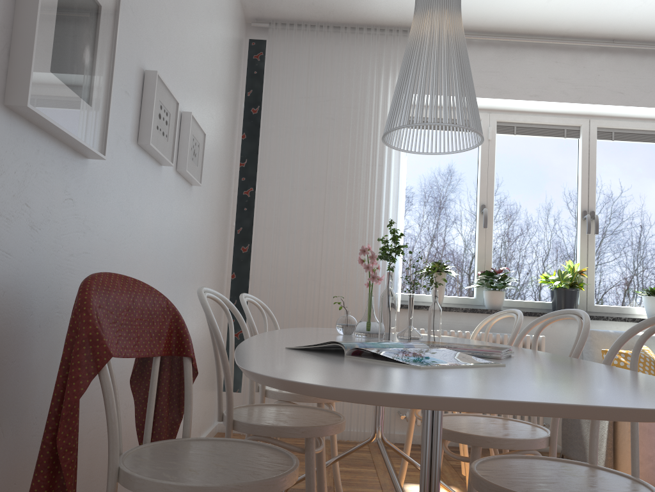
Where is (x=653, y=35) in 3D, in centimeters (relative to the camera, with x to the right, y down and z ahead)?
(228, -154, 397)

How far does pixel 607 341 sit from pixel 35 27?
351 centimetres

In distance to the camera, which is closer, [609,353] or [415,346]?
[415,346]

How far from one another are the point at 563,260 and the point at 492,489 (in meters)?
3.36

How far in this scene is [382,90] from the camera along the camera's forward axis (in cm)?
399

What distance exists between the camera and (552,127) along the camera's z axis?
4.30 m

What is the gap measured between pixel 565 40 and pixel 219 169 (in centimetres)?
263

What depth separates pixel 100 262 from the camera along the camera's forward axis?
5.72 feet

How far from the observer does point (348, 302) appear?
12.7 ft

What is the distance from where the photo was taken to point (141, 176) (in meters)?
2.08

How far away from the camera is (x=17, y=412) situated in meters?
1.32

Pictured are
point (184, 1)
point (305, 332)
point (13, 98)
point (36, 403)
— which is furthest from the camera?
point (184, 1)

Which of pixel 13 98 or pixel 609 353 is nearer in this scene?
pixel 13 98

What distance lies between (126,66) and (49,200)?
2.18 ft

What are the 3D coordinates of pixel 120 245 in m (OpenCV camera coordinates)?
(-0.70, -0.04, 1.91)

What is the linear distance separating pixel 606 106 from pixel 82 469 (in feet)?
13.3

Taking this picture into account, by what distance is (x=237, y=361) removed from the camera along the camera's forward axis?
0.94 meters

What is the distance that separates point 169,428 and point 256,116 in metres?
2.91

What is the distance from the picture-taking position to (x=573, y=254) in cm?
423

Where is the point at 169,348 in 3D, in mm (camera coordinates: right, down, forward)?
(-421, 248, 1515)

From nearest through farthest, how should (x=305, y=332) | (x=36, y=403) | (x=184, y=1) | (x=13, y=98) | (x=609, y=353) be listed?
(x=13, y=98), (x=36, y=403), (x=609, y=353), (x=305, y=332), (x=184, y=1)

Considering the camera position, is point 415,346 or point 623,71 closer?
point 415,346

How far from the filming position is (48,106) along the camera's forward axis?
1.29 meters
